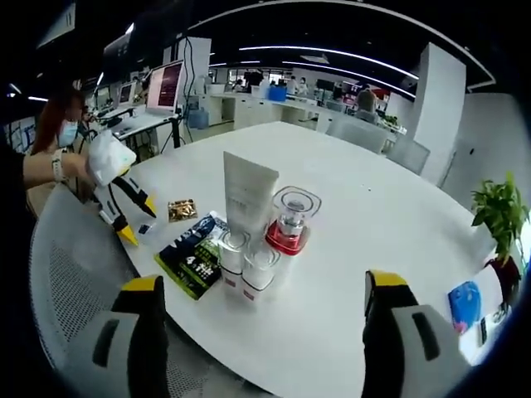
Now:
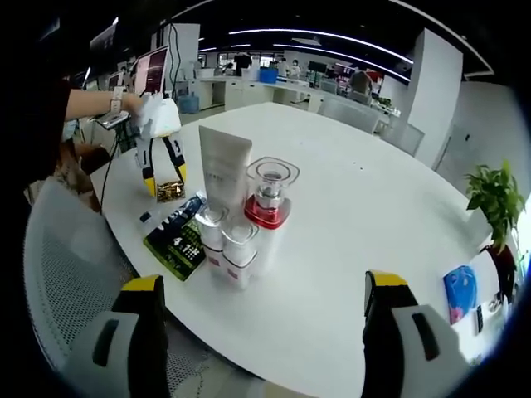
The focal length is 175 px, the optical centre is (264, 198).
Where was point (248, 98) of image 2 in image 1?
[257, 116]
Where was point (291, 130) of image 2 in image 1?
[302, 151]
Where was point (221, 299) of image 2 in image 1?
[235, 319]
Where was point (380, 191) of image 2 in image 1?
[388, 212]
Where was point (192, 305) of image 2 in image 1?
[204, 323]
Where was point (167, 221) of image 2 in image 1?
[179, 239]
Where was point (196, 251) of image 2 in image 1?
[209, 271]
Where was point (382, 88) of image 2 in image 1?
[388, 105]
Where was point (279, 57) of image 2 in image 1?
[287, 75]
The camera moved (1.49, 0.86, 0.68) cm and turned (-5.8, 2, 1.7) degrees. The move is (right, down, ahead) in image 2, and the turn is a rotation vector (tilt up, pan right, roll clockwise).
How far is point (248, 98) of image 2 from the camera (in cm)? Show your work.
Match in image 1: (257, 116)
Lens distortion: too large to triangulate
Depth by eye ≈ 255.4 cm
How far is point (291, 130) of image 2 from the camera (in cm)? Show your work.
Match in image 1: (302, 151)
Lens distortion: small
With the camera's turn undone = (302, 151) rotated by (5.8, -2, -1.7) degrees = (295, 131)
Disparity in x = 295 − 291 = 4 px, too small to triangulate
Depth by eye ≈ 68.2 cm
